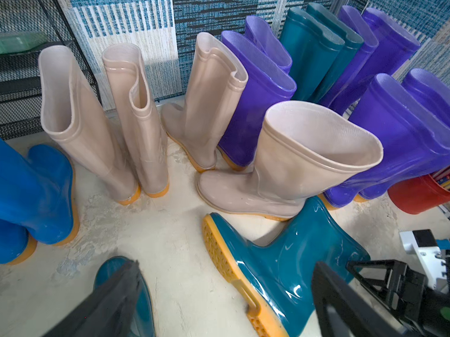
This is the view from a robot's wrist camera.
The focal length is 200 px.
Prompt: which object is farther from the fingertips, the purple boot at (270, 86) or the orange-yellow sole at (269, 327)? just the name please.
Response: orange-yellow sole

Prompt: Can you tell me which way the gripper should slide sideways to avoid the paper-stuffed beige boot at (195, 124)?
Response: right

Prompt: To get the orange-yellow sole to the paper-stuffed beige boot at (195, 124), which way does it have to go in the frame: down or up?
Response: up

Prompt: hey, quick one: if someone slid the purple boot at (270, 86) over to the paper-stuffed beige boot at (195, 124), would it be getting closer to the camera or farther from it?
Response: farther

